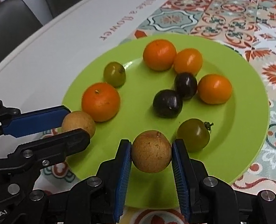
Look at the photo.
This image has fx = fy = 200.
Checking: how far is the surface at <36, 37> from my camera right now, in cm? 41.8 cm
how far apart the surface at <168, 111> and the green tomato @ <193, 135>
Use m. 0.037 m
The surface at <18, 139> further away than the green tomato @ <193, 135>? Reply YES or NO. YES
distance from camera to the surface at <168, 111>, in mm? 178 mm
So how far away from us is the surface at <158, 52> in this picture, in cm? 21.3 cm
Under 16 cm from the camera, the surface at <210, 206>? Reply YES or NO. YES
